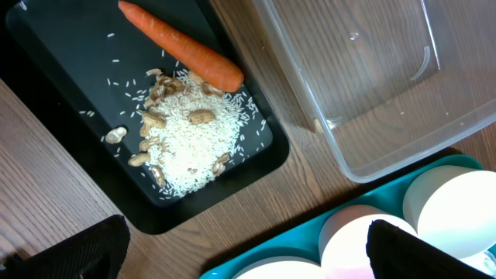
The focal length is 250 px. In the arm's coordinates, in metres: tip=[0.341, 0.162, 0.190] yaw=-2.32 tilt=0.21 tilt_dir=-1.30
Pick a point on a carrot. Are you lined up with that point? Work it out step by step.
Carrot: at (219, 72)
Spot straight below the gripper: (228, 123)
Error right in the image ≈ -0.009 m
Error up in the image ≈ 0.054 m
Image right, in the arm's axes = (cos(yaw), sin(yaw)) = (cos(-2.32), sin(-2.32)) = (-0.681, -0.732)
Image up, in the arm's axes = (-sin(yaw), cos(yaw)) = (0.732, -0.681)
Move = error right · image right + error up · image up = -0.009 · (-0.681, -0.732) + 0.054 · (0.732, -0.681) = (0.046, -0.030) m
Target = tip + move = (0.341, 0.162) + (0.046, -0.030) = (0.387, 0.132) m
Length of the move = √(0.046² + (-0.030)²) = 0.055 m
Lined up (within 0.02 m)? 0.055 ≥ 0.02, so no
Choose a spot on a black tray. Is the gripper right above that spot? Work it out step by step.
Black tray: at (64, 65)
Spot straight below the gripper: (228, 123)
Error right in the image ≈ -0.165 m
Error up in the image ≈ 0.060 m
Image right, in the arm's axes = (cos(yaw), sin(yaw)) = (cos(-2.32), sin(-2.32)) = (-0.681, -0.732)
Image up, in the arm's axes = (-sin(yaw), cos(yaw)) = (0.732, -0.681)
Move = error right · image right + error up · image up = -0.165 · (-0.681, -0.732) + 0.060 · (0.732, -0.681) = (0.156, 0.080) m
Target = tip + move = (0.341, 0.162) + (0.156, 0.080) = (0.497, 0.242) m
Length of the move = √(0.156² + 0.080²) = 0.175 m
Lined up (within 0.02 m)? 0.175 ≥ 0.02, so no
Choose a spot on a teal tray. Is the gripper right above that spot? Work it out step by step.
Teal tray: at (295, 243)
Spot straight below the gripper: (228, 123)
Error right in the image ≈ 0.087 m
Error up in the image ≈ -0.165 m
Image right, in the arm's axes = (cos(yaw), sin(yaw)) = (cos(-2.32), sin(-2.32)) = (-0.681, -0.732)
Image up, in the arm's axes = (-sin(yaw), cos(yaw)) = (0.732, -0.681)
Move = error right · image right + error up · image up = 0.087 · (-0.681, -0.732) + (-0.165) · (0.732, -0.681) = (-0.180, 0.049) m
Target = tip + move = (0.341, 0.162) + (-0.180, 0.049) = (0.161, 0.211) m
Length of the move = √((-0.180)² + 0.049²) = 0.187 m
Lined up (within 0.02 m)? 0.187 ≥ 0.02, so no
